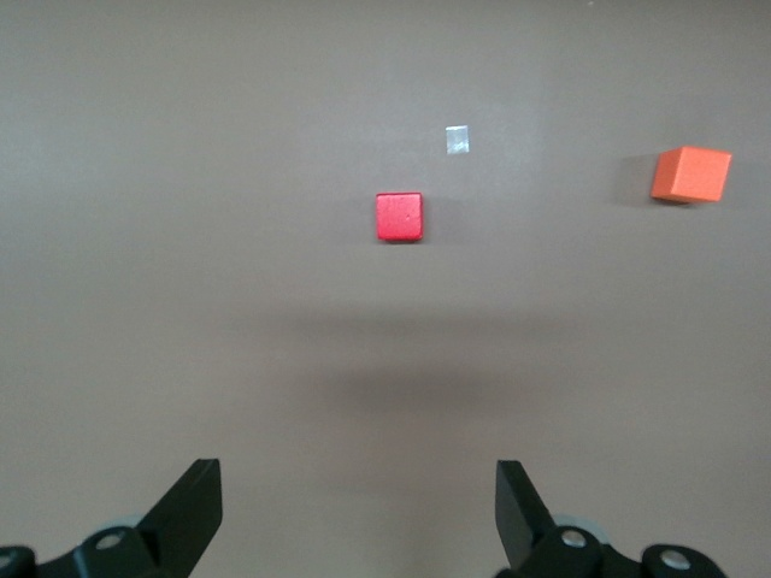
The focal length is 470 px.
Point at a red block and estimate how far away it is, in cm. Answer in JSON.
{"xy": [398, 210], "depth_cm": 49.5}
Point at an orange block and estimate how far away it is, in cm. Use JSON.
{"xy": [692, 174], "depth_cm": 46.3}
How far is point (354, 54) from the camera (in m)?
0.518
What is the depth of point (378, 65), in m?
0.518
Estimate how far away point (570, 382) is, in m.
0.562
